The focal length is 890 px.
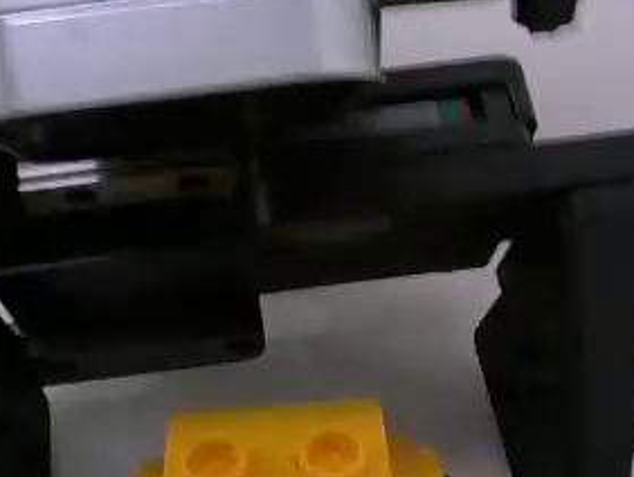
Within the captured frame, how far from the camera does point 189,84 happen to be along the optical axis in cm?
8.7

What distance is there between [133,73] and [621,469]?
0.340ft

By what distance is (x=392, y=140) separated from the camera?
0.151 metres

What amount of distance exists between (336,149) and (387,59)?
0.201 meters

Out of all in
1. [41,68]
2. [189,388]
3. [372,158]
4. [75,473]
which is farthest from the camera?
[189,388]

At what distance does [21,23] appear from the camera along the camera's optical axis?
0.086 metres

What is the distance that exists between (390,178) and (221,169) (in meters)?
0.028

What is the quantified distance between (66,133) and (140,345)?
0.307 ft

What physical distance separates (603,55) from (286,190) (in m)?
0.229

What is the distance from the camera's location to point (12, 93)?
0.280 ft

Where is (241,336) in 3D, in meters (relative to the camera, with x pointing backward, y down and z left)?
(-0.182, 0.020, 0.016)

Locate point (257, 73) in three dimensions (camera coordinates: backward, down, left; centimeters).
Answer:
(-8.8, -1.6, 0.6)

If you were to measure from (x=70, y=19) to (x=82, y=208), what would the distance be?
0.229 ft

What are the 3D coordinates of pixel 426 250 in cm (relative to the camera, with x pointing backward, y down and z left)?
(-16.7, 0.3, -2.0)

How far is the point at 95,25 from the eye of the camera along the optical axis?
0.086 meters

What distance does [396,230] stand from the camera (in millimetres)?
154

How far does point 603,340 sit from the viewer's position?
0.145 metres

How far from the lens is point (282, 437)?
12.4 cm

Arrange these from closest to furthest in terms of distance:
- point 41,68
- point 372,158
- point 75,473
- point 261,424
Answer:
point 41,68
point 261,424
point 372,158
point 75,473

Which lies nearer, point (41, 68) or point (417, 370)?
point (41, 68)

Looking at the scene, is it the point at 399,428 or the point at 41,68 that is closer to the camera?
the point at 41,68

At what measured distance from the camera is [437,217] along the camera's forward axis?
15.2 centimetres

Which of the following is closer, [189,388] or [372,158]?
[372,158]
